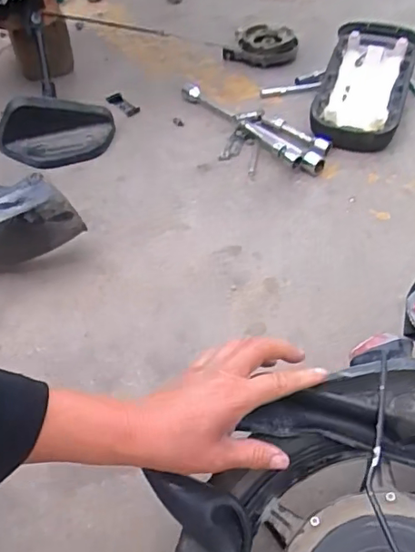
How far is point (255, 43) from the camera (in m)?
1.109
